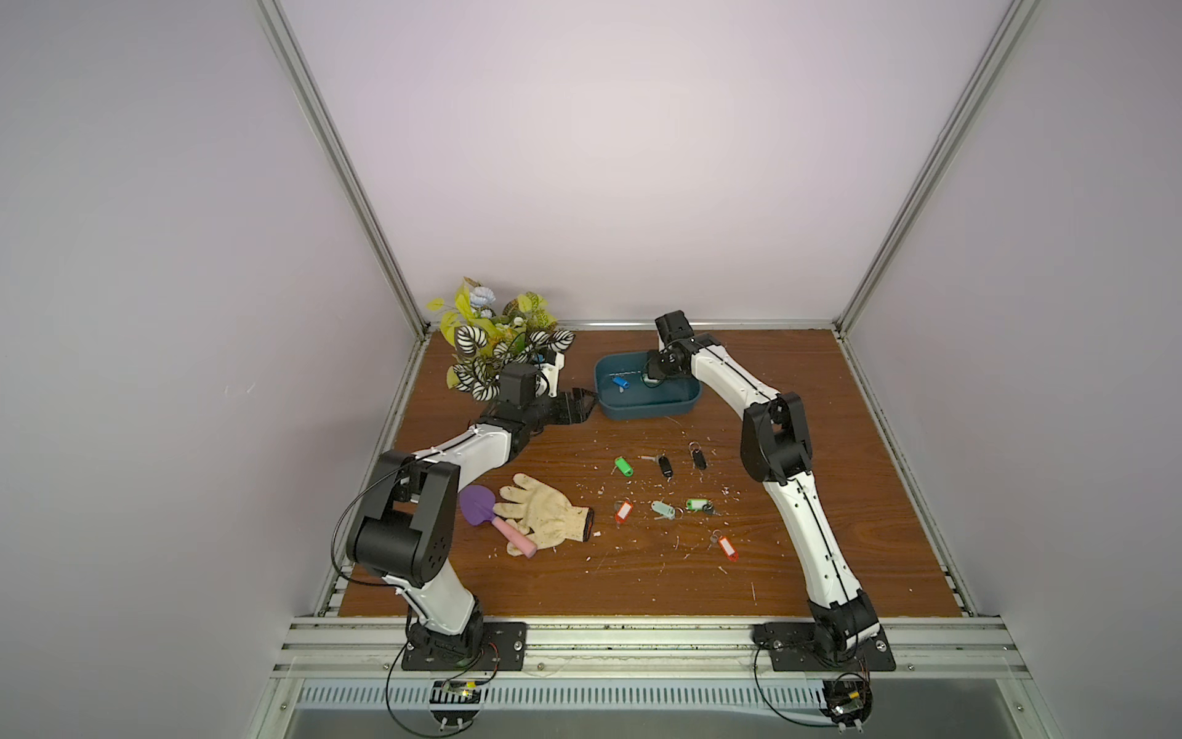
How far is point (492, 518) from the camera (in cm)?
87.4
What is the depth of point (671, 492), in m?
0.933
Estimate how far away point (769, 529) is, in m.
0.890
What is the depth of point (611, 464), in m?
0.973
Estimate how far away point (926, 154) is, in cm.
91.2
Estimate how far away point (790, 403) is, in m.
0.689
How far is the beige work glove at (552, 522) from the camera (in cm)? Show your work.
Physical size ≈ 18.1 cm
Opposite edges: (513, 502), (592, 542)
Apparent size = √((592 − 513)² + (542 − 502)²) = 89 px
Focal length ≈ 450 px
Depth = focal length × physical size ÷ apparent size = 450 × 18.1 ÷ 89 = 91.5 cm
